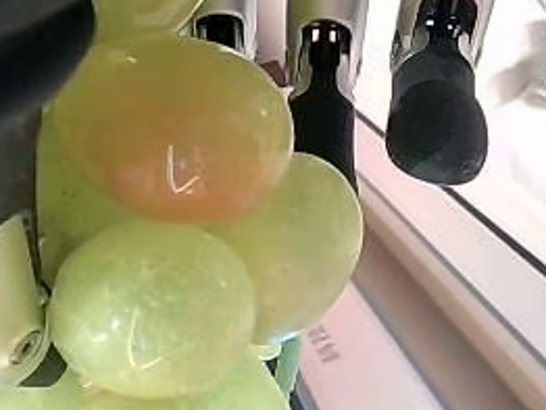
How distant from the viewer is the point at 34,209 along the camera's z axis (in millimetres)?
77

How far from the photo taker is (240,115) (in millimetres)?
90

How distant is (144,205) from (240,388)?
3.5cm

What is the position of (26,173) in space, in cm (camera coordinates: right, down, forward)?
(-2.5, -0.3, 6.6)

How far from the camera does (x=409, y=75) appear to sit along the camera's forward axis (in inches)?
5.56

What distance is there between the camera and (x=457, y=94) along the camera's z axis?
0.133 metres

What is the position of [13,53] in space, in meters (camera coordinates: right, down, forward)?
(-0.021, -0.012, 0.054)

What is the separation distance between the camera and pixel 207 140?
0.286 ft

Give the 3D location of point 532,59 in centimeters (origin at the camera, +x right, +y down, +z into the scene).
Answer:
(28.0, -15.6, 71.3)

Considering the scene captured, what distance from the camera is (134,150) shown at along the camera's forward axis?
87 millimetres

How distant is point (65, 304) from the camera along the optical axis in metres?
0.084

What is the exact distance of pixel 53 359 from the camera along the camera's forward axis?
0.301 ft

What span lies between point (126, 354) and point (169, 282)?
1.1 centimetres

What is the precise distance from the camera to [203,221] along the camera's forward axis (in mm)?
91

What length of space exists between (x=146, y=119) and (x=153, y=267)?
2.0 cm
